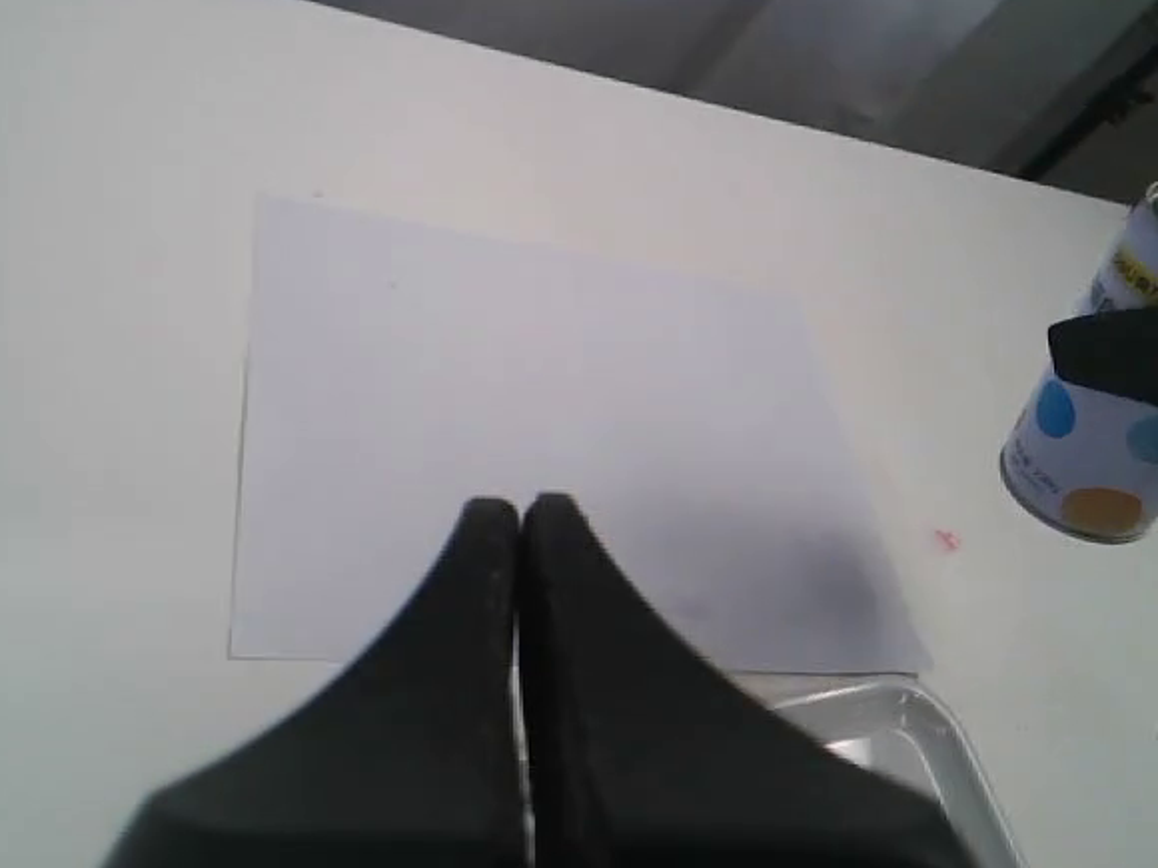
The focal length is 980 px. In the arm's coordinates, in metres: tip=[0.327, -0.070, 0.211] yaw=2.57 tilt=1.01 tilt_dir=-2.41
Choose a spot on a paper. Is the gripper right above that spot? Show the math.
Paper: at (540, 410)
Spot straight below the gripper: (205, 861)
Error right in the picture ≈ 0.123 m
Error up in the picture ≈ 0.198 m
Picture right, in the arm's axes = (cos(yaw), sin(yaw)) = (cos(2.57), sin(2.57)) = (-0.841, 0.541)
Picture up, in the arm's axes = (-sin(yaw), cos(yaw)) = (-0.541, -0.841)
Move = error right × picture right + error up × picture up = 0.123 × (-0.841, 0.541) + 0.198 × (-0.541, -0.841) = (-0.211, -0.100) m
Goal = tip + move = (0.327, -0.070) + (-0.211, -0.100) = (0.116, -0.170) m
Length of the move = √((-0.211)² + (-0.100)²) = 0.233 m
Lined up (within 0.02 m)? 0.233 ≥ 0.02, so no
